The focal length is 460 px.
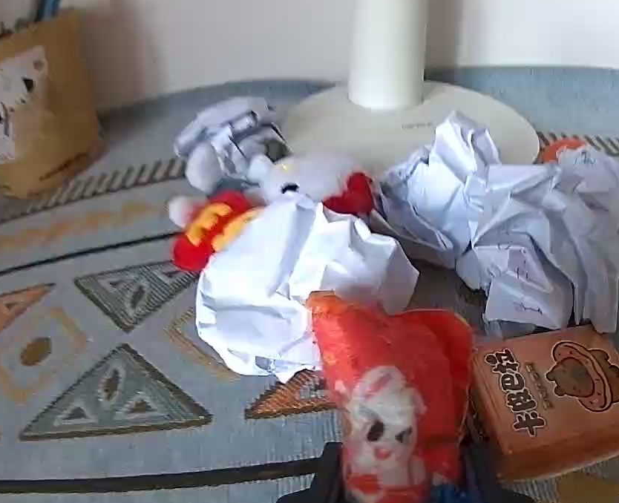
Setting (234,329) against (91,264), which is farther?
(91,264)

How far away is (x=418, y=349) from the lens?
0.341ft

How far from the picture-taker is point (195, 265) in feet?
0.565

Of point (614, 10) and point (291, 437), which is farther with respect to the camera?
point (614, 10)

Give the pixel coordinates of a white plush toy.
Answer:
(289, 185)

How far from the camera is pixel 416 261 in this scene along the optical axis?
195 millimetres

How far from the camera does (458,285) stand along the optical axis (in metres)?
0.183

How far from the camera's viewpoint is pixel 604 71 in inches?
13.23

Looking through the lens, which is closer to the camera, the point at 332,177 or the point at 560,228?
the point at 560,228

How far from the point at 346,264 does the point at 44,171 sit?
26.5 cm

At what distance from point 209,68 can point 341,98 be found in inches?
4.72

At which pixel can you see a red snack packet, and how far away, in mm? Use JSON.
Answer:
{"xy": [400, 430], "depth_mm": 92}

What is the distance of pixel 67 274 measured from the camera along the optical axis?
22.0 cm

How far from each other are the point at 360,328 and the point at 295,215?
4.6cm

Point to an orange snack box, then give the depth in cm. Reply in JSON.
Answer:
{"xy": [556, 404], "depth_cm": 11.6}

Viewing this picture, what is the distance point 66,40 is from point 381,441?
0.316 metres

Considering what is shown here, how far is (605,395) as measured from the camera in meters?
0.115

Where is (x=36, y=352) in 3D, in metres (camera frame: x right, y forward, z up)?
(-0.129, 0.182, -0.039)

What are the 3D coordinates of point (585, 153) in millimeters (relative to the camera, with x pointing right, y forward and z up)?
(118, 173, 49)

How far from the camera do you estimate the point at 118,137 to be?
340 millimetres
